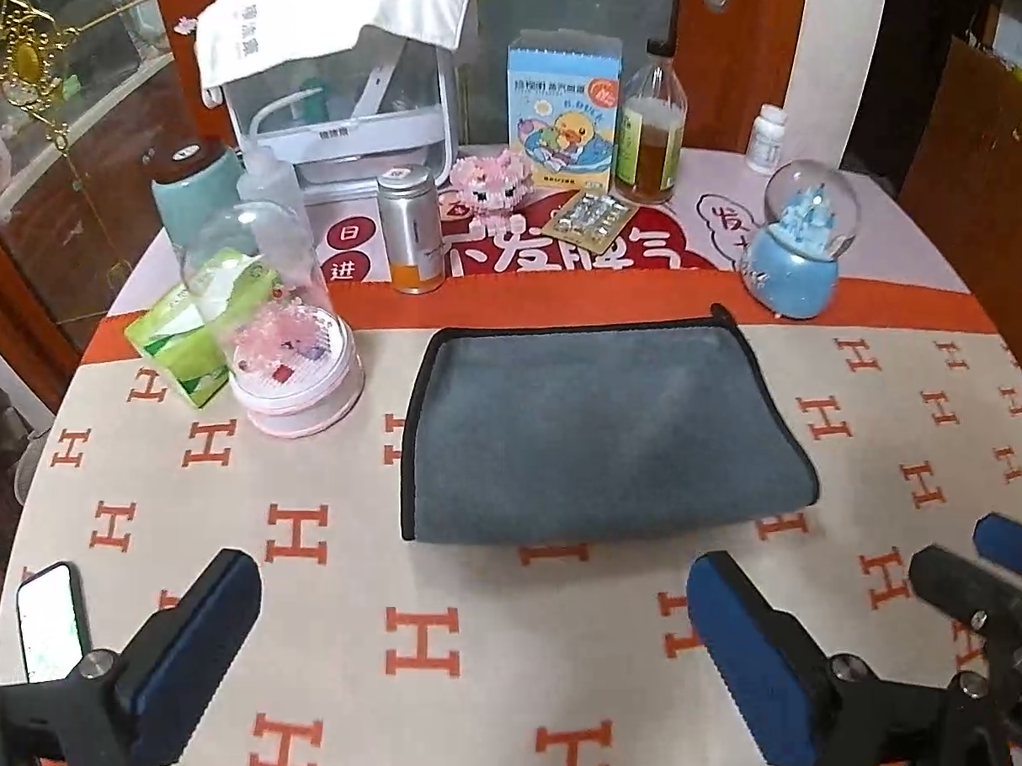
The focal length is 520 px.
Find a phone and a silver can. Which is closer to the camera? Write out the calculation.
Phone: pixel (52, 627), depth ≈ 28.7 cm
Silver can: pixel (408, 198), depth ≈ 40.4 cm
Compare the depths: 28.7 < 40.4
Closer: phone
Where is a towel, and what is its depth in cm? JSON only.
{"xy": [305, 7], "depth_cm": 37.9}
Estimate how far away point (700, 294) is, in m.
0.47
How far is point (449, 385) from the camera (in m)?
0.40
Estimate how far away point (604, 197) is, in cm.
55.9
